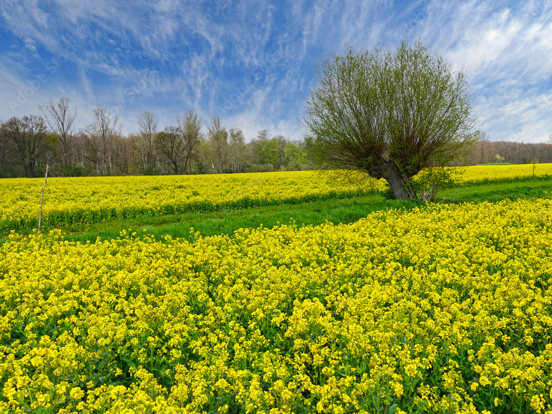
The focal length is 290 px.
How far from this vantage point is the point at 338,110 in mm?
17553

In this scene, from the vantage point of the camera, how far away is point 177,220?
1572 centimetres

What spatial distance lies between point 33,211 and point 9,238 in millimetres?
4696

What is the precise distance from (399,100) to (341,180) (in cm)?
822

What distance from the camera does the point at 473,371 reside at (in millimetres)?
3428

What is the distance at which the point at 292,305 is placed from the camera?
5.14 meters

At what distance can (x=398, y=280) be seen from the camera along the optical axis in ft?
18.8

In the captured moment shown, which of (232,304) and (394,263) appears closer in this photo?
(232,304)

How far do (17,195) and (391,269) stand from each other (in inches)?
1032

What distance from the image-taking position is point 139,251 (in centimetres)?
823

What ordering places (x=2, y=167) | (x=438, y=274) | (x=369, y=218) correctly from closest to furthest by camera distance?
(x=438, y=274), (x=369, y=218), (x=2, y=167)

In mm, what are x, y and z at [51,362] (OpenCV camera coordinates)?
(-2606, 1808, 3513)

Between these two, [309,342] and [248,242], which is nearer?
[309,342]

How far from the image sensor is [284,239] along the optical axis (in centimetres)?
921

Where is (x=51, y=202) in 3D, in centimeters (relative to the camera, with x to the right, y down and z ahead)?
(-1386, -27, 1864)

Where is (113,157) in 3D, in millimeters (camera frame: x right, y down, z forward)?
(-43194, -13244, 79647)

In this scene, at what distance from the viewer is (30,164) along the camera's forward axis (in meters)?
53.6

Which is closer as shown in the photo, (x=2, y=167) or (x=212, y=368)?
(x=212, y=368)

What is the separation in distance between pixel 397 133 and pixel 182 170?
59.1 meters

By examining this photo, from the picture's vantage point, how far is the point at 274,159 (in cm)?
7963

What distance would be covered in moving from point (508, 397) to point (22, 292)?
766cm

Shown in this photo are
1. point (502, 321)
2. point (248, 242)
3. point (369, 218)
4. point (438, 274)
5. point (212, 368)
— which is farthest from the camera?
point (369, 218)

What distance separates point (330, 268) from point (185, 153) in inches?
2429
